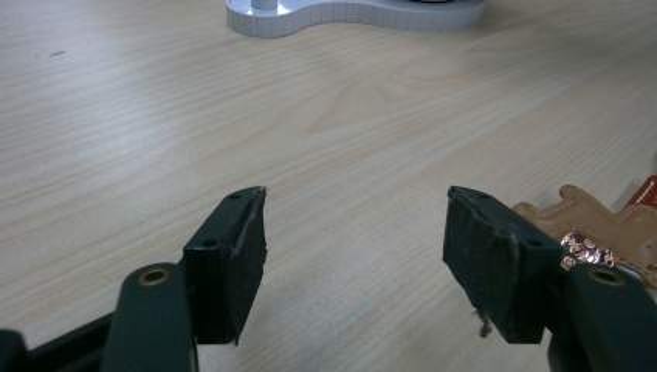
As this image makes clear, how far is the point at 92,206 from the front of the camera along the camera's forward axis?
0.138 metres

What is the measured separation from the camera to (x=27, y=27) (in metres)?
0.233

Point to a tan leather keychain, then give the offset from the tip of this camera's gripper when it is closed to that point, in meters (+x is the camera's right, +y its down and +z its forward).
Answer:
(601, 228), offset (0.099, 0.009, 0.019)

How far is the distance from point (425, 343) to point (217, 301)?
77 millimetres

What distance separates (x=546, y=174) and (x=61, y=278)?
21.7 cm

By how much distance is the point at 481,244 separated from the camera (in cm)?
8.0

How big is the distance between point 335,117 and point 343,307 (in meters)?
0.110

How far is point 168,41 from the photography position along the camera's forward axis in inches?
9.25

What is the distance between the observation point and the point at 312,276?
12.5 cm

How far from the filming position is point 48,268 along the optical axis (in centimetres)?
11.9

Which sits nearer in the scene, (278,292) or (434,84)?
(278,292)

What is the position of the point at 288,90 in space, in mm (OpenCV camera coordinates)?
(-24, -58, 206)

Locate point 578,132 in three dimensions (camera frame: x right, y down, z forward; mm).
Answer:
(149, -32, 198)

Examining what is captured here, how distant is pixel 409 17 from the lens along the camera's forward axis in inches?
10.52

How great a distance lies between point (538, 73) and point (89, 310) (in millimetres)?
294

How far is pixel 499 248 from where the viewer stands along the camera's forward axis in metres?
0.073

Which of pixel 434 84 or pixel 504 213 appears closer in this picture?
pixel 504 213
